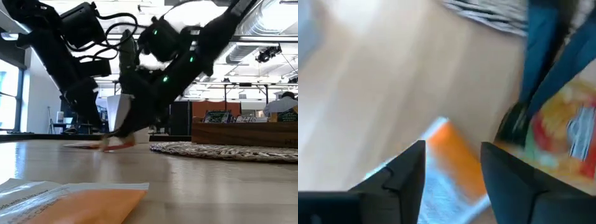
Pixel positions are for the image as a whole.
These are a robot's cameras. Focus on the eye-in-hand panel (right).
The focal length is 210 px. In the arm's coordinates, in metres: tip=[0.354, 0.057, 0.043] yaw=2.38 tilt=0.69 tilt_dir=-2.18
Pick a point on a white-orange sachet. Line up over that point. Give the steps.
White-orange sachet: pixel (453, 167)
Going straight down, the gripper lands at: (459, 159)
Error right in the image ≈ -0.005 m
Error up in the image ≈ -0.005 m
Image right, in the arm's axes = (cos(yaw), sin(yaw)) = (cos(2.38), sin(2.38)) = (-0.724, 0.690)
Image up, in the arm's axes = (-sin(yaw), cos(yaw)) = (-0.690, -0.724)
Move = error right × image right + error up × image up = -0.005 × (-0.724, 0.690) + (-0.005) × (-0.690, -0.724) = (0.007, 0.000) m
New position = tip + move = (0.354, 0.057) + (0.007, 0.000) = (0.361, 0.057) m
Distance to move = √(0.007² + 0.000²) = 0.007 m
Lined up before the move (within 0.02 m)? 0.007 < 0.02, so yes
